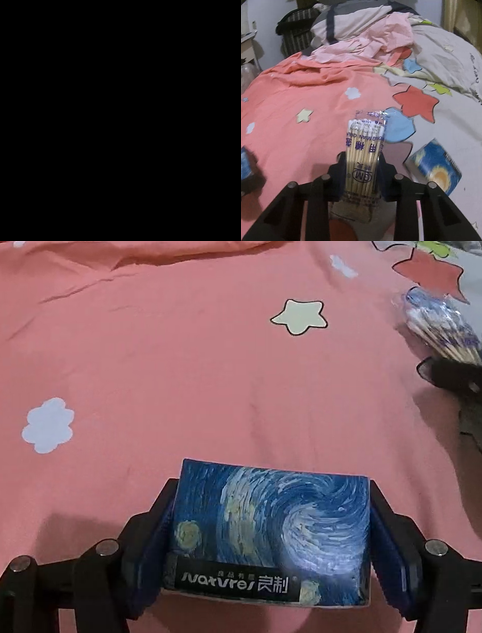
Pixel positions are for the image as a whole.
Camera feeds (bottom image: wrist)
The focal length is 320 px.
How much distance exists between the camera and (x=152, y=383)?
155 millimetres

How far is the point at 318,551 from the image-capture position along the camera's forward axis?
0.09m

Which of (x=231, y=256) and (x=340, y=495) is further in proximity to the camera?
(x=231, y=256)

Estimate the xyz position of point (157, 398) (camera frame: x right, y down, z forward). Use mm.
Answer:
(-41, -18, 150)

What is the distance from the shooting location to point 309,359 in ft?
0.54

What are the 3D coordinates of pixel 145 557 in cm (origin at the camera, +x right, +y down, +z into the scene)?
(-2.5, 3.2, 7.7)

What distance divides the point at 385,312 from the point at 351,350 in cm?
5.9

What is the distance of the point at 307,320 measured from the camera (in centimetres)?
17.8

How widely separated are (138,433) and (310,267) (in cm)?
17.6

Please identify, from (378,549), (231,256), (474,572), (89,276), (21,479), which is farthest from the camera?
(231,256)

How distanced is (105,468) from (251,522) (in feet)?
0.24

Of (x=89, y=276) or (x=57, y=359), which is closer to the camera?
(x=57, y=359)

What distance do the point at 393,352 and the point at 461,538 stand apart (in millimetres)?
116

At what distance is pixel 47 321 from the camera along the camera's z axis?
17.4 centimetres

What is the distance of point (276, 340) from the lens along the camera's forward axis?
170mm

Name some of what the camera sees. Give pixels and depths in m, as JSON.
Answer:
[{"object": "coral sheet", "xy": [154, 360], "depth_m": 0.162}, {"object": "tissue pack", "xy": [273, 536], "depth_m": 0.091}]

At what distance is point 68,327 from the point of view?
17.2 cm

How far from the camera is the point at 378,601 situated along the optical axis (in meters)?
0.11
